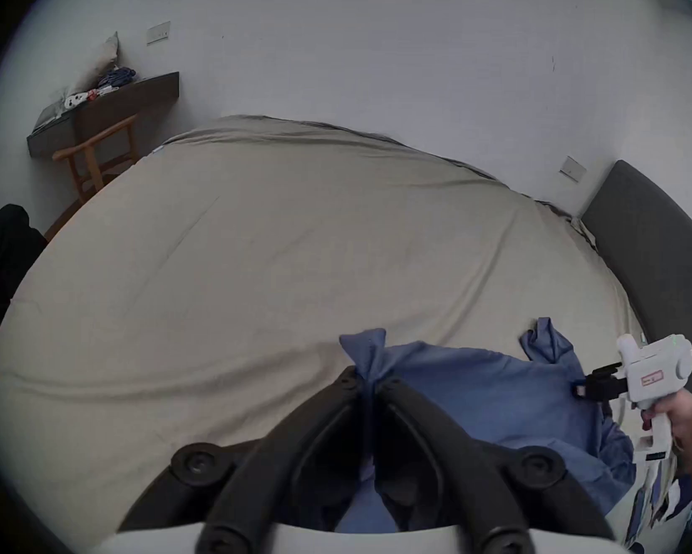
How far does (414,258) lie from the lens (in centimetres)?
41.1

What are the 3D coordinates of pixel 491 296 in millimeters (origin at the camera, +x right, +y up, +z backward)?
(267, -39, -382)

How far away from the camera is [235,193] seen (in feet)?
1.481

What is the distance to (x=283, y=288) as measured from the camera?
32.2 centimetres

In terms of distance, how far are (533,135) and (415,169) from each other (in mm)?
650

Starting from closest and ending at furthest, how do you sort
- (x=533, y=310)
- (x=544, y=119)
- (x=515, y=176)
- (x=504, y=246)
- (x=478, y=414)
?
(x=478, y=414) < (x=533, y=310) < (x=504, y=246) < (x=544, y=119) < (x=515, y=176)

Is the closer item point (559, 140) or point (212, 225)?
point (212, 225)

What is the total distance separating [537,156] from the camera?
0.765 meters

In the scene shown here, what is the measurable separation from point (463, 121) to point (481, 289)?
79.1cm

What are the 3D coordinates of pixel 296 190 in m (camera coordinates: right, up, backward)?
(-0.111, 0.186, -0.491)

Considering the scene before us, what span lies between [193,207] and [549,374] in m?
0.698

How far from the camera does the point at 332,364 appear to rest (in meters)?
0.265

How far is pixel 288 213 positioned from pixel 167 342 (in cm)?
30.3

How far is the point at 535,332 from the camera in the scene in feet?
1.086

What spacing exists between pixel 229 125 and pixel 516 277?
1.073 meters

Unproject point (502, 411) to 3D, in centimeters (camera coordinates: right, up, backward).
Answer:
(18.8, -17.0, -22.1)

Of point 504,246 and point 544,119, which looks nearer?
point 504,246

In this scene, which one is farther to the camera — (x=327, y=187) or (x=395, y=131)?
(x=395, y=131)

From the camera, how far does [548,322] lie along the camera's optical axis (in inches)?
13.17

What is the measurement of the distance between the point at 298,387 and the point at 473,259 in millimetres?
407

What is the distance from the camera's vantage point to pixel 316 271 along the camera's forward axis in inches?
13.89

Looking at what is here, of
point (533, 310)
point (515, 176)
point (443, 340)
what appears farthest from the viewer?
point (515, 176)

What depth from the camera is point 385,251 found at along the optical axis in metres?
0.409
